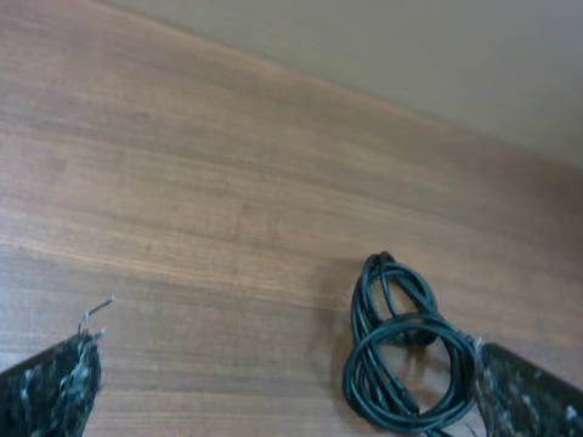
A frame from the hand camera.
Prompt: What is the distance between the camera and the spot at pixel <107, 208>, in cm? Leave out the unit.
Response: 33.8

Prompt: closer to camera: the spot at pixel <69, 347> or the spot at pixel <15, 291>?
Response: spot at pixel <69, 347>

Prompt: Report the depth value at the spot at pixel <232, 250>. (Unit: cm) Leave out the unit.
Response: 36.1

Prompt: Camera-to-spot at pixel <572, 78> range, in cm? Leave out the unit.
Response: 62.3

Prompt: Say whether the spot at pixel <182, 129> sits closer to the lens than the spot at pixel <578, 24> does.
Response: yes

